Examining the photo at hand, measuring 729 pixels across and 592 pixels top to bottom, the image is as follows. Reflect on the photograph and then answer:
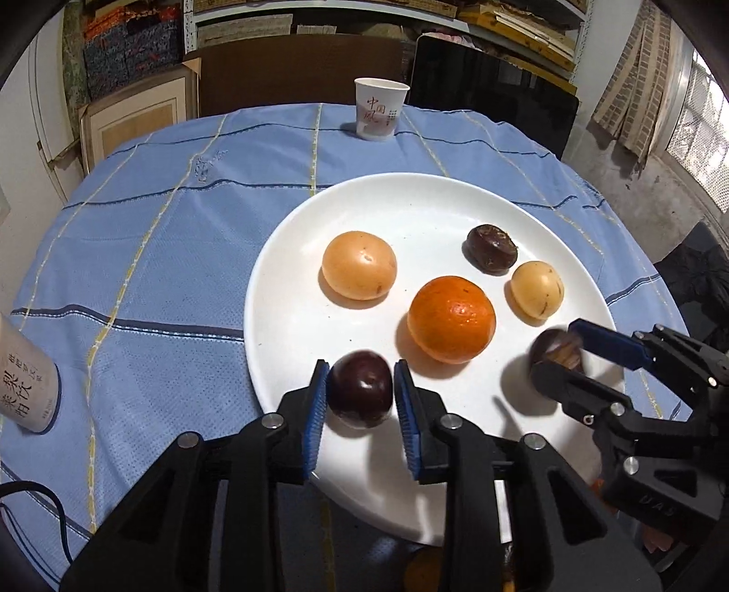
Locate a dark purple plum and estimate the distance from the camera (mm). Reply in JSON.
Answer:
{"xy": [359, 390], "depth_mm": 100}

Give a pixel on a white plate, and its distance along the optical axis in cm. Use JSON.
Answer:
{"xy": [410, 200], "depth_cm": 21.6}

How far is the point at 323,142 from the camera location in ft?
1.046

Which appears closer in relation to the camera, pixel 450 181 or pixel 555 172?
pixel 450 181

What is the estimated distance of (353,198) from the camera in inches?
7.66

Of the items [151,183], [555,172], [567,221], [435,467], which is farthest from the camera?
[555,172]

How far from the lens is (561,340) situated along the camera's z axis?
0.398 feet

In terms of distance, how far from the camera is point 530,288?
16.5 centimetres

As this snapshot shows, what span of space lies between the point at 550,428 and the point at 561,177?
43.5 cm

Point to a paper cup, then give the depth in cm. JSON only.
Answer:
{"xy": [380, 107], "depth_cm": 29.6}

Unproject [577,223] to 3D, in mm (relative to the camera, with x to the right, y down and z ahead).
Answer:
(281, -99, 271)

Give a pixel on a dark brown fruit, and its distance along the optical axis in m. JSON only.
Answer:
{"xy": [491, 248], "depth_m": 0.188}

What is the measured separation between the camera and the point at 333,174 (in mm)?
273

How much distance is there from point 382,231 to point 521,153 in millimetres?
411

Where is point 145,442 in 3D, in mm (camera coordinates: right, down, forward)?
(-119, 79, 106)

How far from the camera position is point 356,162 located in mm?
295

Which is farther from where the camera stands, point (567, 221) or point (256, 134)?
point (256, 134)

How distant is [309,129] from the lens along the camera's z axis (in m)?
0.343

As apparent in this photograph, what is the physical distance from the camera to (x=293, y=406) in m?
0.089

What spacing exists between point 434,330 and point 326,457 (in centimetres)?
7.4

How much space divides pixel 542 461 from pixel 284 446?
2.88 inches
